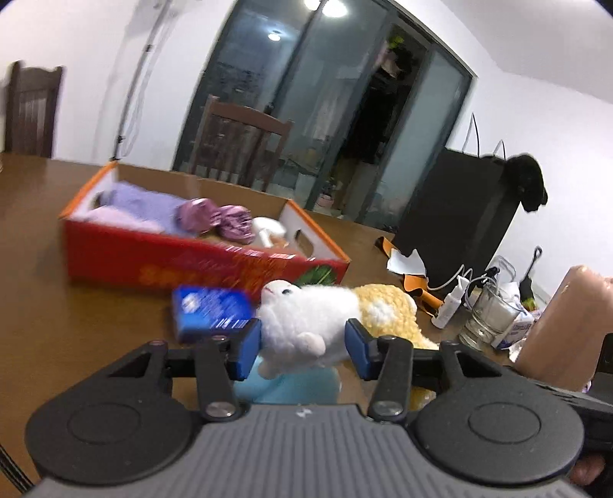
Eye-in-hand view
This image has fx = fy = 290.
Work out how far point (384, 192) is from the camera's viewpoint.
It's about 2.640 meters away.
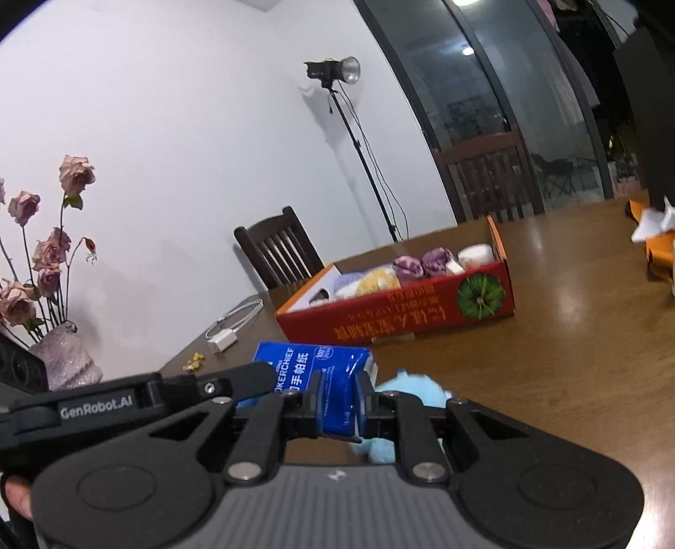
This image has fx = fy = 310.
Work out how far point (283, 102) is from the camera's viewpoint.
It's about 1.527 meters away.
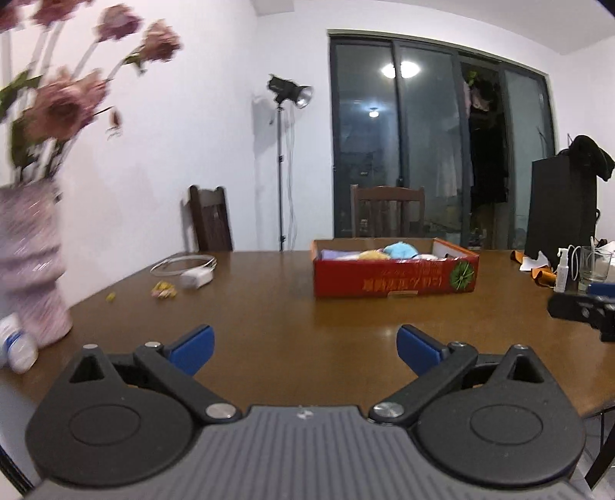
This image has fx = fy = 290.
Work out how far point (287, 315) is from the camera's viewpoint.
It's about 0.445 meters away.
